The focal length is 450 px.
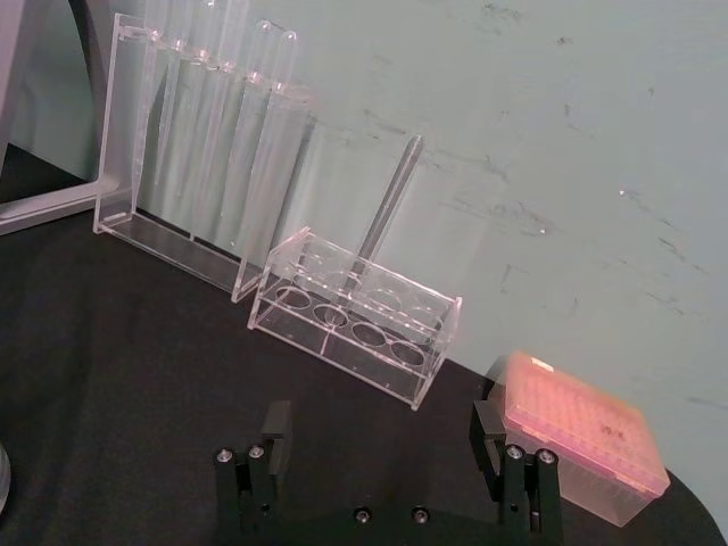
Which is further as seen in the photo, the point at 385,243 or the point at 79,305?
the point at 385,243

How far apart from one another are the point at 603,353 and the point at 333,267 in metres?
0.253

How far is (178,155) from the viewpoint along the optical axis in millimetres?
436

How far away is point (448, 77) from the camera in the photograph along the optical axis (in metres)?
0.348

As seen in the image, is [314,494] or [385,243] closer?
[314,494]

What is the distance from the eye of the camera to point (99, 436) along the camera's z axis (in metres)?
0.248

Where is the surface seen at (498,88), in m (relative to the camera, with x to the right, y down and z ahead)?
(0.105, -0.142, 0.340)

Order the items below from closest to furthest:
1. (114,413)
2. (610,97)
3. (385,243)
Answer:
(114,413) < (610,97) < (385,243)

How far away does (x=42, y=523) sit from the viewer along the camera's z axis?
204 millimetres

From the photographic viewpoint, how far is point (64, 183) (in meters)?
0.467

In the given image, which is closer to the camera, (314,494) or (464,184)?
(314,494)

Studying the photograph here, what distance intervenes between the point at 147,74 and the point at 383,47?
0.636 ft

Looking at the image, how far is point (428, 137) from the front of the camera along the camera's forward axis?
0.369 meters

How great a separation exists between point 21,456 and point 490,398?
0.331m

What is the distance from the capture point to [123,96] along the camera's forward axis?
0.372 metres

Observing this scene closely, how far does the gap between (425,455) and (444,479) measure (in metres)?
0.020

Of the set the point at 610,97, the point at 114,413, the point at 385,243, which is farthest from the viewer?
the point at 385,243

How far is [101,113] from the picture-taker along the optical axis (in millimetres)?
417

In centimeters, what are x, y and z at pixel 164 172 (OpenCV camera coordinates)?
(-19.9, -10.2, 45.1)

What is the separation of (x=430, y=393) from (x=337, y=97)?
0.868ft

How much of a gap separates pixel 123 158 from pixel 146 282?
4.74 inches

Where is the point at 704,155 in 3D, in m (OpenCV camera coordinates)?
(0.246, -0.084, 0.317)

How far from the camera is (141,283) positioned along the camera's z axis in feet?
1.216
